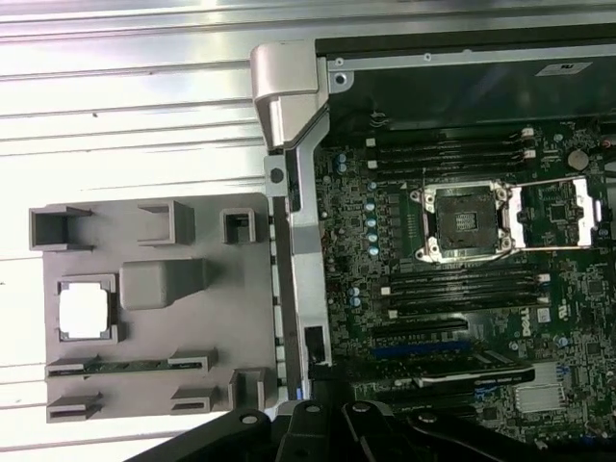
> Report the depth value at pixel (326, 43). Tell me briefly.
211 mm, roughly.
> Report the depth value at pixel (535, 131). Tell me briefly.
368 mm, roughly.
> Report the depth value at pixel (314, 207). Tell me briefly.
223 mm, roughly.
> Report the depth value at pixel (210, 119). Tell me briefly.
380 mm, roughly.
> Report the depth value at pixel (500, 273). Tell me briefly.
359 mm, roughly.
